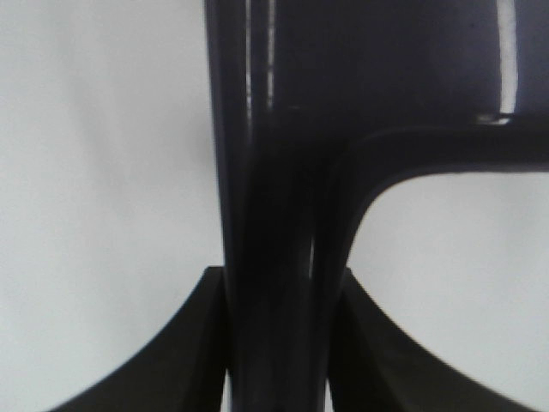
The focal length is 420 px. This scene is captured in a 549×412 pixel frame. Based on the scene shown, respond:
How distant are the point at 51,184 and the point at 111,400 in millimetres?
147

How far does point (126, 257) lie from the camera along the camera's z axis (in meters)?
0.199

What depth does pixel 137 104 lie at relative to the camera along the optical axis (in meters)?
0.175

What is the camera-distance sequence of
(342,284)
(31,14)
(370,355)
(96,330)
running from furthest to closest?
(96,330) → (31,14) → (342,284) → (370,355)

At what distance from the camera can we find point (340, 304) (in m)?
0.096

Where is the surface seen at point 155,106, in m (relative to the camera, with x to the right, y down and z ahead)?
(-0.048, -0.033, 0.175)

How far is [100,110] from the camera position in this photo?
175mm

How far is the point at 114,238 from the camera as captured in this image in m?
0.196

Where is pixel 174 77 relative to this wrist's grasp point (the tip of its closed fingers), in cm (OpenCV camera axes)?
(-4.0, -7.6, 5.1)

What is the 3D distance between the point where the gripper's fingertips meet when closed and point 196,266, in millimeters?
89

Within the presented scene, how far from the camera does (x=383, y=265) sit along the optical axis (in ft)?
0.677

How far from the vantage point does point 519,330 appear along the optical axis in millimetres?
224

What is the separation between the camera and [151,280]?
0.204 metres

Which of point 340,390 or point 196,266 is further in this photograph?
point 196,266

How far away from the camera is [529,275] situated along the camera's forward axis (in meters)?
0.211

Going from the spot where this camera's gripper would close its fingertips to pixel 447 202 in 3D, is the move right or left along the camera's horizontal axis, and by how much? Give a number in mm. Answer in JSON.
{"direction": "right", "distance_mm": 80}

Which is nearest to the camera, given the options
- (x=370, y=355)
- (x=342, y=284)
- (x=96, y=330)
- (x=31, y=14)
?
(x=370, y=355)

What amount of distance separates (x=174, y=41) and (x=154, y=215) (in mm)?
76

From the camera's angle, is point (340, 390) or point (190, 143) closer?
point (340, 390)

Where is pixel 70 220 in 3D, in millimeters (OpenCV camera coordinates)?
(-91, 15, 193)

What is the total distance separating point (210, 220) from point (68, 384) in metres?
0.126

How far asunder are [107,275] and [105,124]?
73 millimetres

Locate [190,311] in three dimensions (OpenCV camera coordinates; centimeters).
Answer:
(-1.8, 2.7, 9.2)

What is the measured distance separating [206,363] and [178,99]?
4.74 inches

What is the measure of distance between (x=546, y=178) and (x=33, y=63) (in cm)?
22.4

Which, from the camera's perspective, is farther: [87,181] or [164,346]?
[87,181]

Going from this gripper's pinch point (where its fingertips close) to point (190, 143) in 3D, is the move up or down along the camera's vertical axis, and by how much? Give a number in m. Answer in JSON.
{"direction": "up", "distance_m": 0.050}
